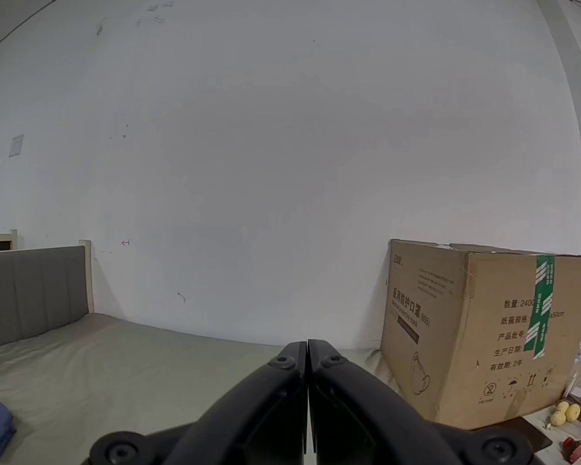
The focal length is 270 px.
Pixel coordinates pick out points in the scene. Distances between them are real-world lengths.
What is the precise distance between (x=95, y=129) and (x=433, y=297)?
1.79 metres

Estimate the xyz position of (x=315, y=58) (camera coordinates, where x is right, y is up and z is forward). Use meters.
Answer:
(0.107, 0.832, 1.094)

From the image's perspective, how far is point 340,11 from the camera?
42.32 inches

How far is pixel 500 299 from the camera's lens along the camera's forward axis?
0.47 metres

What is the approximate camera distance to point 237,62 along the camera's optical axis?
1126 mm

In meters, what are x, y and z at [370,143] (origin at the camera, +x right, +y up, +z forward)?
(0.344, 0.391, 1.082)

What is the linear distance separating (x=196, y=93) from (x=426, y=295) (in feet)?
4.27

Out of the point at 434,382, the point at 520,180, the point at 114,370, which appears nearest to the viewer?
the point at 434,382

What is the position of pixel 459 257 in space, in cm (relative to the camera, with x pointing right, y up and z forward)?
(38.0, -5.8, 51.9)

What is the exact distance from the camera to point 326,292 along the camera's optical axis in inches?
43.80

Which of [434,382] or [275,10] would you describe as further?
[275,10]

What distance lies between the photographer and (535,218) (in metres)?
1.00

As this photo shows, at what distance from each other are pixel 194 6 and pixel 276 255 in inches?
60.54

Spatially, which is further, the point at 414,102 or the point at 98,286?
the point at 98,286

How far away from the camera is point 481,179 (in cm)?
103.3

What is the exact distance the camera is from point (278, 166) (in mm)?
1119

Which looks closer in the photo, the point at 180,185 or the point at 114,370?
the point at 114,370

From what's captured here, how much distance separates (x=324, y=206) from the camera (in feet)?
3.63

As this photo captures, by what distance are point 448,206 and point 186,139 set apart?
1.25 m

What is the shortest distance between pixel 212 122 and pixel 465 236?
50.90 inches

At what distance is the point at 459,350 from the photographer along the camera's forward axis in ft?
1.59

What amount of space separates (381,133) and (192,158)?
0.86m

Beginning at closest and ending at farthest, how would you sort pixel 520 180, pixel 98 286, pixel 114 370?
pixel 114 370, pixel 520 180, pixel 98 286
